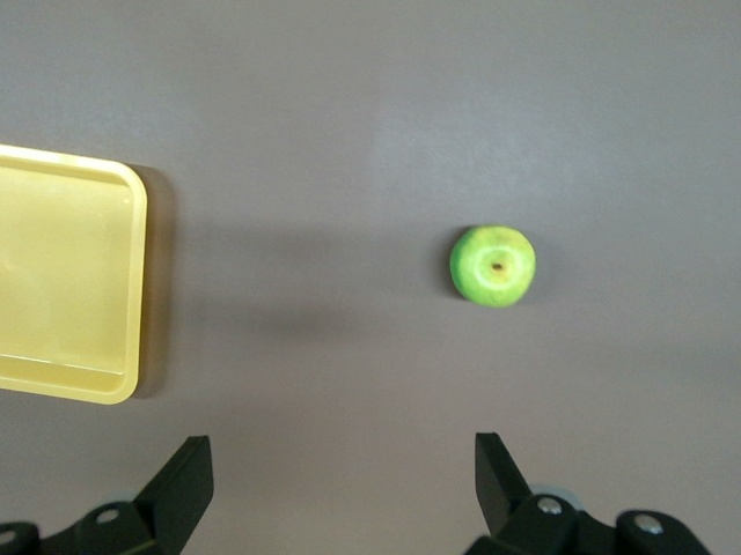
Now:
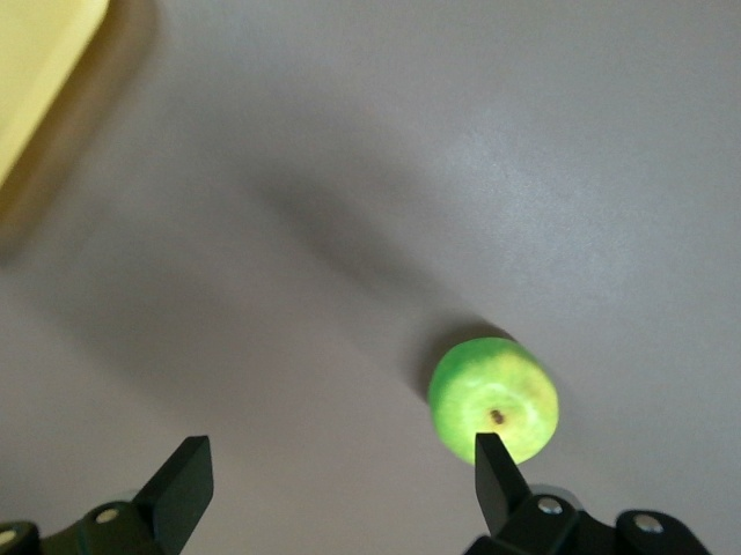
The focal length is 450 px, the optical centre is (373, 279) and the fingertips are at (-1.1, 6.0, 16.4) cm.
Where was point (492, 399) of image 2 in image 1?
[486, 257]
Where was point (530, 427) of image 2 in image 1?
[518, 259]
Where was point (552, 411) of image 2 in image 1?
[527, 245]
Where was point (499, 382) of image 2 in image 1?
[483, 245]
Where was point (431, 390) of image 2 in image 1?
[453, 279]
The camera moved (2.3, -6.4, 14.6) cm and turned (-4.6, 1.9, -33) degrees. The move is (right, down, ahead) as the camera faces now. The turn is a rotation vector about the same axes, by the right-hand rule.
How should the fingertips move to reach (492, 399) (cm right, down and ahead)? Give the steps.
In image 1: (486, 257)
Lens distortion: small
With the camera's turn undone = (486, 257) rotated by (4.6, -1.9, 33) degrees = (475, 284)
Shift in y = 284 - 399 = -115 px
Pixels from centre = 284 - 279 = 5 px
Depth = (focal length * move down - pixels from centre * move ahead) / shift = (450 * (-6.4) - 5 * 14.6) / (-115) = (-2880 - 73) / (-115) = -2953 / (-115) = 25.7 cm
Right of the camera = (x - centre x) * depth / focal length = (492 - 373) * 25.7 / 450 = 6.8 cm
Down from the camera = (y - centre y) * depth / focal length = (399 - 279) * 25.7 / 450 = 6.9 cm
From the fingertips = (right, down, depth) - fingertips = (6.8, 6.9, 25.7) - (-1.1, 6.0, 16.4) = (7.9, 0.9, 9.3) cm
Between the fingers? no
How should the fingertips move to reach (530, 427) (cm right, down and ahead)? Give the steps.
In image 1: (518, 259)
Lens distortion: small
With the camera's turn undone = (518, 259) rotated by (4.6, -1.9, 33) degrees = (500, 302)
Shift in y = 302 - 427 = -125 px
Pixels from centre = 302 - 279 = 23 px
Depth = (focal length * move down - pixels from centre * move ahead) / shift = (450 * (-6.4) - 23 * 14.6) / (-125) = (-2880 - 335.8) / (-125) = -3215.8 / (-125) = 25.7 cm
Right of the camera ≈ 9.1 cm
Down from the camera ≈ 8.6 cm
From the fingertips = (right, down, depth) - fingertips = (9.1, 8.6, 25.7) - (-1.1, 6.0, 16.4) = (10.2, 2.6, 9.3) cm
Between the fingers? no
